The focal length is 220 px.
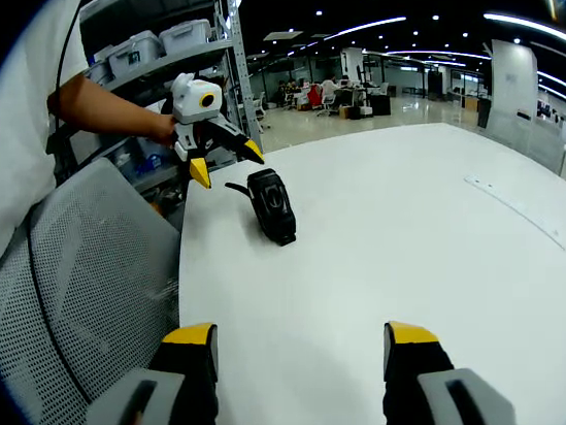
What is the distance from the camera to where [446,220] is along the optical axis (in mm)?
269

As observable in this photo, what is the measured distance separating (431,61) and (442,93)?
1091mm

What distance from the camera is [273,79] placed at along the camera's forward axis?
18.128ft

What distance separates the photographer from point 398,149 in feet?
1.77

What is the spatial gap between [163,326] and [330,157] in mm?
511

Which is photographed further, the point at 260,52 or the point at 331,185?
the point at 260,52

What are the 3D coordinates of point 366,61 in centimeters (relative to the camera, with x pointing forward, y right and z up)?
(479.7, 224.3, 436.2)

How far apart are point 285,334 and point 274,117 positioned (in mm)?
5829

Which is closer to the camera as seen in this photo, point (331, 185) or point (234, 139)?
point (234, 139)

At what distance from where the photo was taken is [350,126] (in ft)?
12.33

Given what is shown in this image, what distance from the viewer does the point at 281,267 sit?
263mm

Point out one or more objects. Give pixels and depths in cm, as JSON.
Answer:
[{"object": "tape measure", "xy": [273, 204], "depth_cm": 28.1}]

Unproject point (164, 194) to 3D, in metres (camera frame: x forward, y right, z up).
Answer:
(1.461, -0.888, 0.143)

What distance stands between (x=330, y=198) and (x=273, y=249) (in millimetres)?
146

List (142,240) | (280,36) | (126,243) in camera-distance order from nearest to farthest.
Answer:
(126,243), (142,240), (280,36)

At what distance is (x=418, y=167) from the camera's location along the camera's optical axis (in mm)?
429

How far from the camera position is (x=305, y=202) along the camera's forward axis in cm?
37.6

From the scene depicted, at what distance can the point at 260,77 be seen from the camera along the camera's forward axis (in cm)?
547.0
